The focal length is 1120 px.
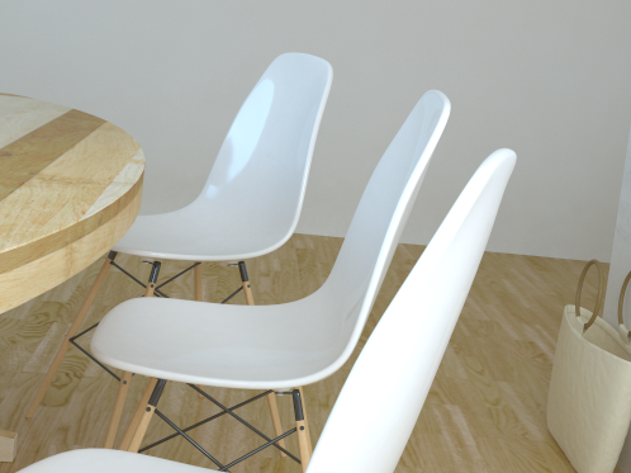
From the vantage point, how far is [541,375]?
3383 mm

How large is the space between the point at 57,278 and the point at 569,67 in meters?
4.09

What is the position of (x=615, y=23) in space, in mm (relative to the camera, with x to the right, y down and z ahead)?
(1374, -974, 5005)

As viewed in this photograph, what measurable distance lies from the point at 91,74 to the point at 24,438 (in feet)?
8.74

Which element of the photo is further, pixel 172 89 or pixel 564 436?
pixel 172 89

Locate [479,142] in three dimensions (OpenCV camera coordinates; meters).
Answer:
(0.75, -0.43, 5.09)

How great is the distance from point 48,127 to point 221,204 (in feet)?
2.22

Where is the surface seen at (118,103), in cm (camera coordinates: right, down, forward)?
(-86, -59, 497)

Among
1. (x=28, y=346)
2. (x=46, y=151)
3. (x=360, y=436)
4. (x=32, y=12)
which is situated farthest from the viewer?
(x=32, y=12)

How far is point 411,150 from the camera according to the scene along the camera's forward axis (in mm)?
1830

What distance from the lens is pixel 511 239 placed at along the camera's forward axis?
17.0ft

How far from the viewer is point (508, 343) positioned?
3.70m

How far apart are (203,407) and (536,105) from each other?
9.04 ft

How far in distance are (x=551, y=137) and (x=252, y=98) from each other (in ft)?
8.78

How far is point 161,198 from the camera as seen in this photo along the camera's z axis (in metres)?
5.07

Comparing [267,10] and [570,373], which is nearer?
[570,373]

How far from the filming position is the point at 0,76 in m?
4.93

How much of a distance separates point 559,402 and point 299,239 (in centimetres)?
237

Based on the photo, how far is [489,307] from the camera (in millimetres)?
4145

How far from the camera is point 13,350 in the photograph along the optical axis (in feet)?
10.3

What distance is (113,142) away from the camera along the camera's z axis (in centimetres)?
203

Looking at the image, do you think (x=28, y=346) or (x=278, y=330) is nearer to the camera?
(x=278, y=330)

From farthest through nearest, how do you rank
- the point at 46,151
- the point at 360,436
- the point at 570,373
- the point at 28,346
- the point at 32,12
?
1. the point at 32,12
2. the point at 28,346
3. the point at 570,373
4. the point at 46,151
5. the point at 360,436
